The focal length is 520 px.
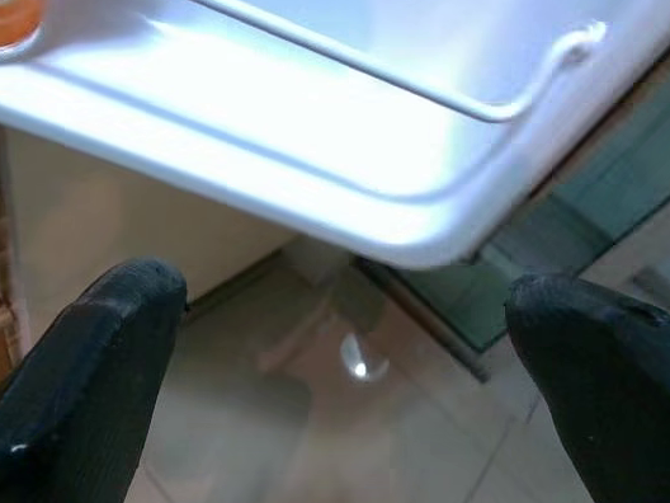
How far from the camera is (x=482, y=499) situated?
0.867 metres

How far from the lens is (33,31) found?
0.154 meters

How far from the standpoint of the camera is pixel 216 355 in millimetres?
840

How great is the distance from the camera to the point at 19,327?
53.2 cm

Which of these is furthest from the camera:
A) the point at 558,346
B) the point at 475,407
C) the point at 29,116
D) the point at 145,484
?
the point at 475,407

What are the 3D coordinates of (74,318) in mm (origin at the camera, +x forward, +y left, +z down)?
(70, 37, 9)

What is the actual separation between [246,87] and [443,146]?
7.5cm

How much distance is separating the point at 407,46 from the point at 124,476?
16.3 centimetres

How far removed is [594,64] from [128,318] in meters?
0.136

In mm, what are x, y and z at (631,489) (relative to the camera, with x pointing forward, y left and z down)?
(76, -42, 34)

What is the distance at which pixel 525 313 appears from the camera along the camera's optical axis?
95 mm

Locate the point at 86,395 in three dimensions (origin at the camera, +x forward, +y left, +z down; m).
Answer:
(0.061, 0.030, 0.017)

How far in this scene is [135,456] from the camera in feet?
0.263

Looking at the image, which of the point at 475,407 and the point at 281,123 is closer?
the point at 281,123

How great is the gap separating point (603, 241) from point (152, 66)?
2.656ft

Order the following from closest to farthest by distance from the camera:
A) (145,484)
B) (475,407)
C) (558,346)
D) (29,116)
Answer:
(558,346)
(29,116)
(145,484)
(475,407)

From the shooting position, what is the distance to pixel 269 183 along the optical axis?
0.175m

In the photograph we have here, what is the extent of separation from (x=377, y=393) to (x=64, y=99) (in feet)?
2.675

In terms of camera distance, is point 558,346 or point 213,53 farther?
point 213,53

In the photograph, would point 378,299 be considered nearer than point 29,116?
No

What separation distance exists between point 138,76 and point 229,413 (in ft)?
2.356

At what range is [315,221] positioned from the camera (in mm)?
177

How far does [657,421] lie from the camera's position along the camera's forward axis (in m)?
0.069
